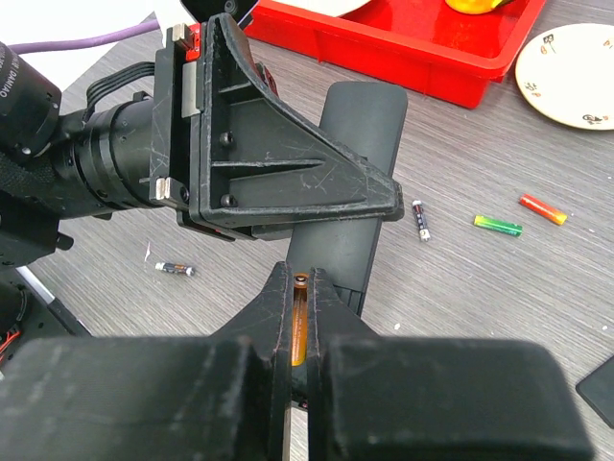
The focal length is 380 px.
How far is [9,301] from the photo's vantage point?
38.3 cm

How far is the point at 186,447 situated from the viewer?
0.110ft

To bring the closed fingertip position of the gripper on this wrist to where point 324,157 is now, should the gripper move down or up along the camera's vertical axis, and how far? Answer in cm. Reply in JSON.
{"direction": "up", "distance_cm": 4.9}

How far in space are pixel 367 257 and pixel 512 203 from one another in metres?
0.279

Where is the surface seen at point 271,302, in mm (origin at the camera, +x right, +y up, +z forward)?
(-10, -20, 103)

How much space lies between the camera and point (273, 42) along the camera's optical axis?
1.678 ft

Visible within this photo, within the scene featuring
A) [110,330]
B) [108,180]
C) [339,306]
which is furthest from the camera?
[110,330]

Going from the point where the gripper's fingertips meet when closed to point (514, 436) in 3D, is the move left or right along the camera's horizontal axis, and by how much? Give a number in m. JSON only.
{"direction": "right", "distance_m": 0.019}

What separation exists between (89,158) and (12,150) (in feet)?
0.101

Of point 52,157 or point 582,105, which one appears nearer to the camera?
point 52,157

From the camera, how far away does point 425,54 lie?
0.373m

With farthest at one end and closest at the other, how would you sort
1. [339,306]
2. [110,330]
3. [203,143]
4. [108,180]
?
[110,330]
[108,180]
[203,143]
[339,306]

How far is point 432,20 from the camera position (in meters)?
0.489

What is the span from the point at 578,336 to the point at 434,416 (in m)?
0.368

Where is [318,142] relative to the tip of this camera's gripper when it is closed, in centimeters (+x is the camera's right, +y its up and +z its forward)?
(0.7, 5.6, 1.5)

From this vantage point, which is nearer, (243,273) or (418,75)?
(243,273)

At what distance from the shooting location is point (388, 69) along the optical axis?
436 millimetres

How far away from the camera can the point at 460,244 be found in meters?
0.365

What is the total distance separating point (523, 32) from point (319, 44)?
8.68 inches

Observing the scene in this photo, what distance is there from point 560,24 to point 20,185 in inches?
22.81

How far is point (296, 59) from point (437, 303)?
363 millimetres

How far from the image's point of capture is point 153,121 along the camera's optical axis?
16.7cm

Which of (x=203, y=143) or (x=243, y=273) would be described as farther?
(x=243, y=273)

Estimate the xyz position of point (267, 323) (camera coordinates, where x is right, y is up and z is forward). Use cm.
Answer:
(-1.0, -2.2, 8.8)

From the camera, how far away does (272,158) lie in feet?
0.554

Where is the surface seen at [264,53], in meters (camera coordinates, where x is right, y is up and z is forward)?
(-0.061, 0.245, 0.518)

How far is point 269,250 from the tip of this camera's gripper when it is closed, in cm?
25.0
